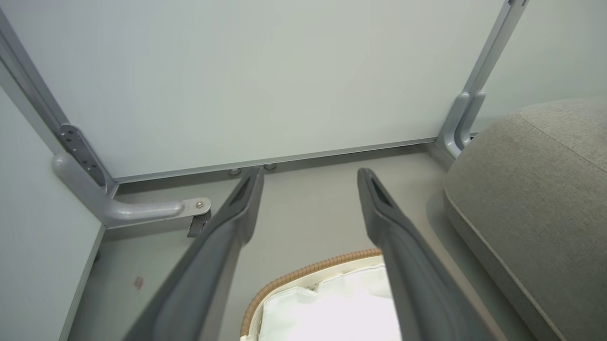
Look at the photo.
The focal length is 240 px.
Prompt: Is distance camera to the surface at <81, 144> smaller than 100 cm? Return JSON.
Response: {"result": true}

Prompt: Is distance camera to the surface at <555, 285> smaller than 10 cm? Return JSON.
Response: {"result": false}

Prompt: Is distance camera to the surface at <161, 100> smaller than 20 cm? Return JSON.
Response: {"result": false}

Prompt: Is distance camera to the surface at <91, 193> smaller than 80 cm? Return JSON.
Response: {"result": true}

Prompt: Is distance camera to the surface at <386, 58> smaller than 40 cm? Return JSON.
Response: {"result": false}

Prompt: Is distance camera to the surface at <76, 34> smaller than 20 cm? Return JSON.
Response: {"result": false}

